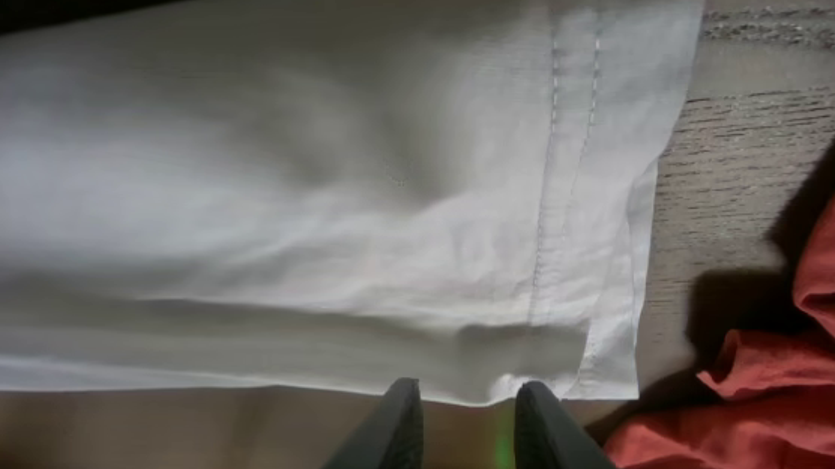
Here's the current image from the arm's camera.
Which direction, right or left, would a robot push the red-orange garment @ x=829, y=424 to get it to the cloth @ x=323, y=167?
left
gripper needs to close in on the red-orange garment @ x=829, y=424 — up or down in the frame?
down
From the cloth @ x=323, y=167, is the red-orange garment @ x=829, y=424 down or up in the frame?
down
